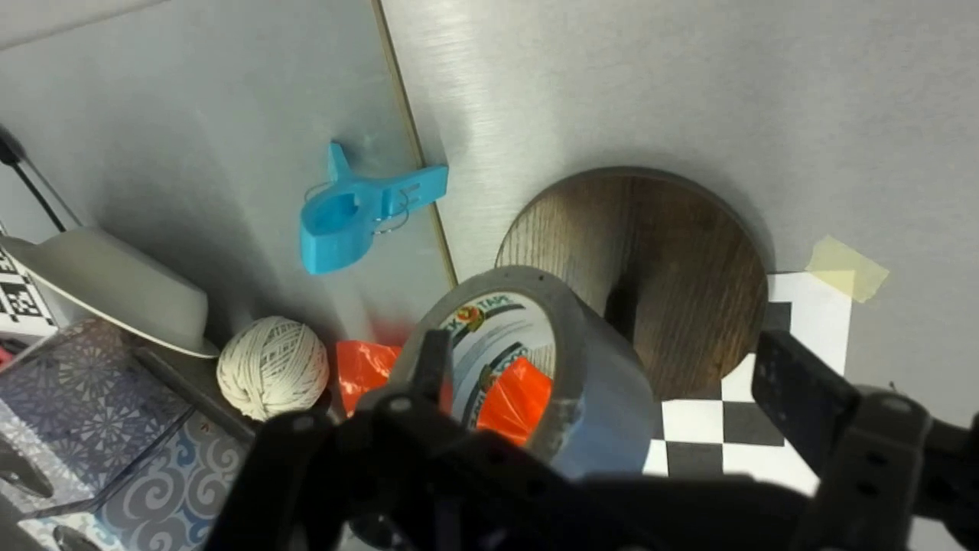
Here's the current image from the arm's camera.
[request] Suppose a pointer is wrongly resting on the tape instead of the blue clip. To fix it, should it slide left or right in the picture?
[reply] Left
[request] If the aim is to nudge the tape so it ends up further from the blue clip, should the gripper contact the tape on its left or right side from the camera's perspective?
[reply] Left
